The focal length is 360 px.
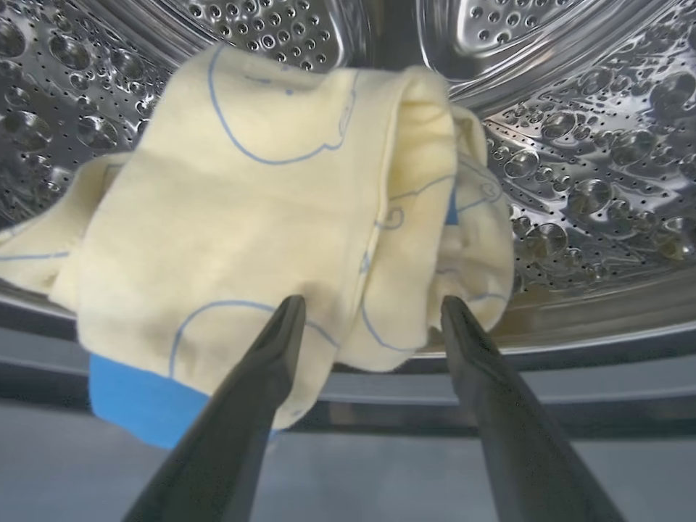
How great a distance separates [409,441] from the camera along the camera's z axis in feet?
0.435

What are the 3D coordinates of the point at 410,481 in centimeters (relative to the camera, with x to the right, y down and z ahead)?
(2.3, 7.9, 12.5)

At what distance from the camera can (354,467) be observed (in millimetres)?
130

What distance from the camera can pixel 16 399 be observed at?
12.2cm

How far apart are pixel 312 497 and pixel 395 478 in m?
0.030

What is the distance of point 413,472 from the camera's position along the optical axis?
0.415ft

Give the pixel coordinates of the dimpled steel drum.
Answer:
[636, 146]

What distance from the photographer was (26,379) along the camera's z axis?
0.413 feet

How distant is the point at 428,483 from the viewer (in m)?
0.124

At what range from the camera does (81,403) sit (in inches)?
5.21

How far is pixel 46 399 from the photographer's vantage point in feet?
0.417

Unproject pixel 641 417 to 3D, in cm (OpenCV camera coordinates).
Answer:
(9.6, 5.2, 10.6)
